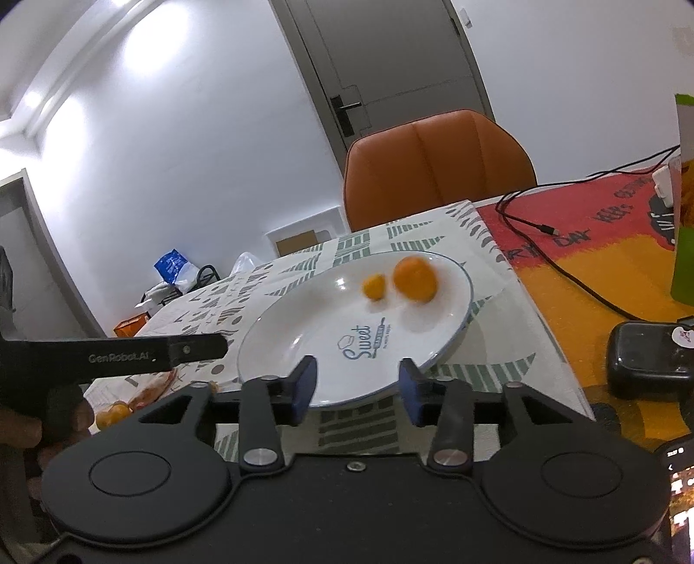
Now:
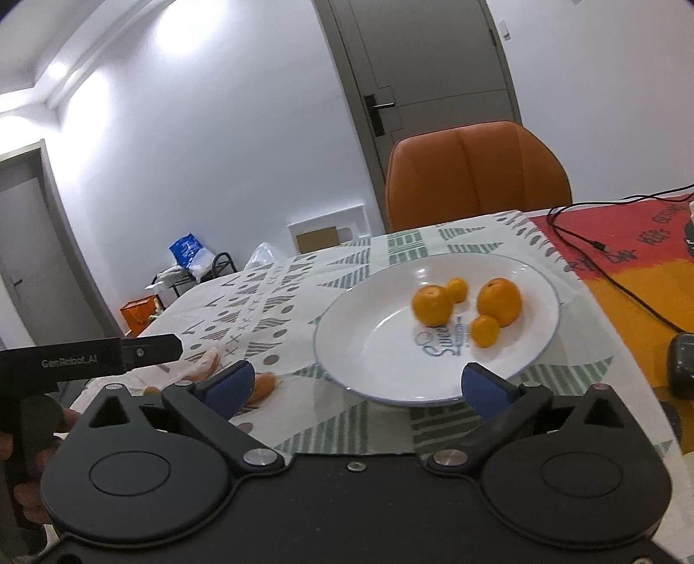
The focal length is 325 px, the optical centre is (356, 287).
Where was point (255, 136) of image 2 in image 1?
[227, 148]
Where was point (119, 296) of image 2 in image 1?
[112, 316]
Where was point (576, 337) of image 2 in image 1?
[499, 333]
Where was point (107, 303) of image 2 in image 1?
[100, 325]
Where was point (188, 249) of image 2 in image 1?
[172, 265]
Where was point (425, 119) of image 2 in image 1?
[393, 114]
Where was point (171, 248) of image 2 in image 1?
[156, 266]
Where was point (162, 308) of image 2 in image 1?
hidden
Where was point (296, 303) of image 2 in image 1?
[244, 314]
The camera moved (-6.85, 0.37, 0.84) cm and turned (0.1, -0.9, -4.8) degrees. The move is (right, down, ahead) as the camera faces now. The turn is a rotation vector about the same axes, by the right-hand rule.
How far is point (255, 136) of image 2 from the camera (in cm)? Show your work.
Match in image 1: (227, 148)
Lens distortion: too large to triangulate
Estimated depth ≈ 161.7 cm
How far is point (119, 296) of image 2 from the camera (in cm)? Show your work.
Match in image 1: (112, 316)
Lens distortion: too large to triangulate
Estimated depth ≈ 225.8 cm
